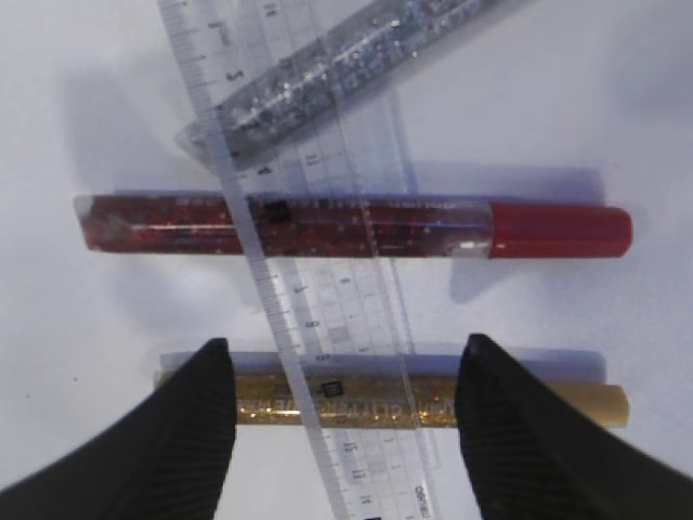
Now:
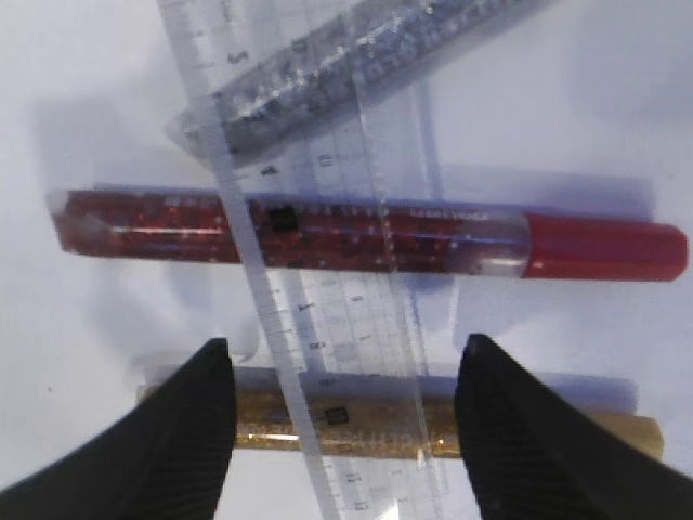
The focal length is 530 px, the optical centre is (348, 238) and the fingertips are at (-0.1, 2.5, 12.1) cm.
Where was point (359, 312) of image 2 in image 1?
[347, 293]
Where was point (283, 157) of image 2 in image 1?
[276, 158]
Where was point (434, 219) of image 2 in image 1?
[409, 208]
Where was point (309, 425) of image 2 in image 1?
[308, 399]
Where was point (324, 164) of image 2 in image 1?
[310, 162]
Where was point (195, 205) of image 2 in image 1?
[202, 204]
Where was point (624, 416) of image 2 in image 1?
[592, 386]
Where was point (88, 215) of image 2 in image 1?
[110, 215]
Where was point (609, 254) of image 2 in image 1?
[562, 233]
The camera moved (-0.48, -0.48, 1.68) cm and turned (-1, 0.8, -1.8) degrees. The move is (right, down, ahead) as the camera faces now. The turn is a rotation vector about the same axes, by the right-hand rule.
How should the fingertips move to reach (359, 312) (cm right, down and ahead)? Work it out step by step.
Match in image 1: (347, 293)
Lens distortion: small
Without the rotation = (347, 293) rotated by (1, -0.8, 1.8) degrees = (338, 284)
Parallax in y = 284 - 312 = -28 px
Pixels from centre = 284 - 238 = 46 px
Depth = (focal length * move down - pixels from centre * move ahead) / parallax = (530 * (-0.48) - 46 * 1.68) / (-28) = (-254.4 - 77.28) / (-28) = -331.68 / (-28) = 11.8 cm
Right of the camera = (x - centre x) * depth / focal length = (359 - 348) * 11.8 / 530 = 0.2 cm
Down from the camera = (y - centre y) * depth / focal length = (312 - 238) * 11.8 / 530 = 1.6 cm
From the fingertips = (right, down, depth) - fingertips = (0.2, 1.6, 11.8) - (-0.1, 2.5, 12.1) = (0.3, -0.9, -0.3) cm
Would the fingertips close on that exact spot? yes
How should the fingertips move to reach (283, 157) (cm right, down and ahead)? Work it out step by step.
Match in image 1: (276, 158)
Lens distortion: small
Without the rotation = (276, 158) rotated by (1, -0.8, 1.8) degrees = (271, 146)
Parallax in x = 271 - 283 = -12 px
Pixels from centre = 271 - 348 = -77 px
Depth = (focal length * move right - pixels from centre * move ahead) / parallax = (530 * (-0.48) - (-77) * 1.68) / (-12) = (-254.4 - (-129.36)) / (-12) = -125.04 / (-12) = 10.4 cm
Right of the camera = (x - centre x) * depth / focal length = (283 - 348) * 10.4 / 530 = -1.3 cm
Down from the camera = (y - centre y) * depth / focal length = (157 - 238) * 10.4 / 530 = -1.6 cm
From the fingertips = (right, down, depth) - fingertips = (-1.3, -1.6, 10.4) - (-0.1, 2.5, 12.1) = (-1.2, -4.1, -1.7) cm
Would the fingertips close on that exact spot? no
